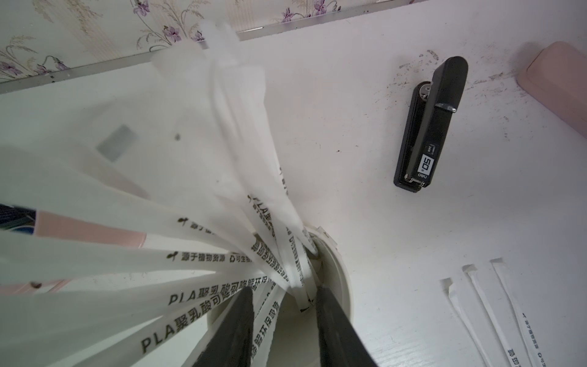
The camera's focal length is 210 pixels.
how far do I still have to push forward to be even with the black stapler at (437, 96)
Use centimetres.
Around 19.0 cm to go.
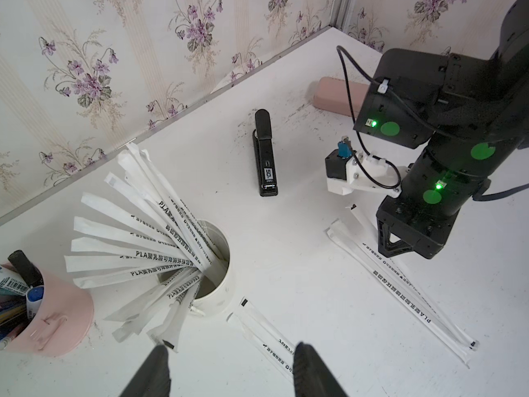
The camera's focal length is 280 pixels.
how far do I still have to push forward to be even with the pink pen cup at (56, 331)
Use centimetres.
Around 16.9 cm to go.
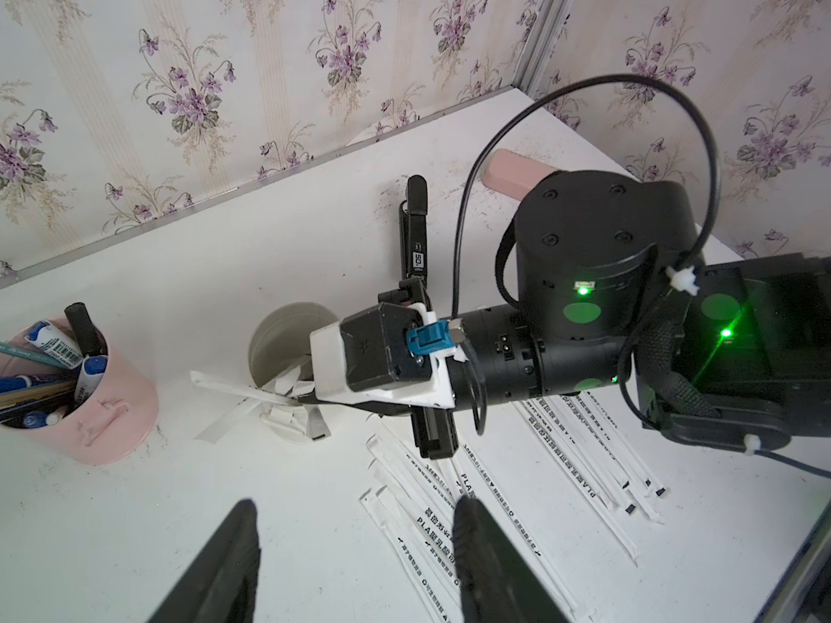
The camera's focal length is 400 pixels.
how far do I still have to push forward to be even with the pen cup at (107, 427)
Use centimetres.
Around 19.7 cm to go.
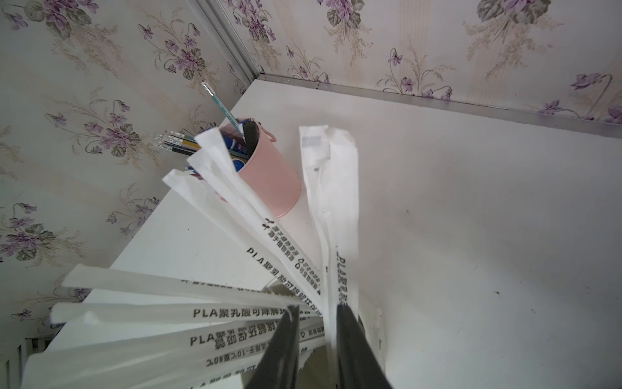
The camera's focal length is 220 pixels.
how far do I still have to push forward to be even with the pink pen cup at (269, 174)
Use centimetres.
Around 19.2 cm to go.
